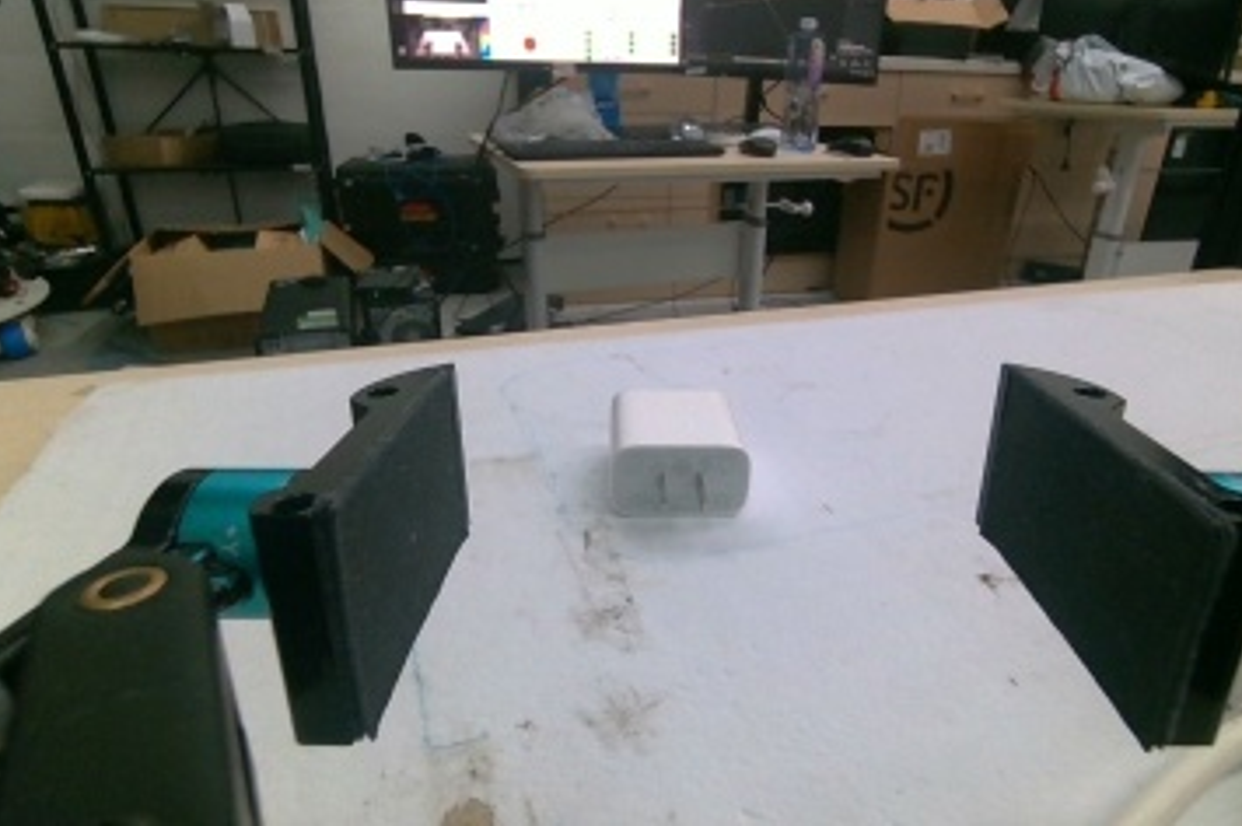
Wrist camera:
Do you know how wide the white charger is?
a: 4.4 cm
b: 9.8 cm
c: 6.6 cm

a: 4.4 cm

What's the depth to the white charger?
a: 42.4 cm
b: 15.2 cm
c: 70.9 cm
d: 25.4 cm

d: 25.4 cm

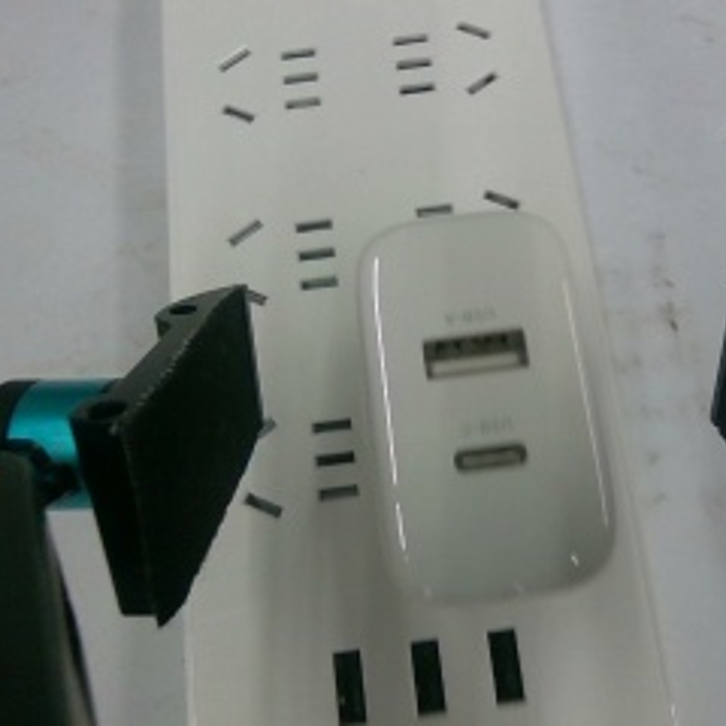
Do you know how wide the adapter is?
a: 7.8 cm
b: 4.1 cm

b: 4.1 cm

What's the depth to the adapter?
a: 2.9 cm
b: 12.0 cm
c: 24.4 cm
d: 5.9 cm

b: 12.0 cm

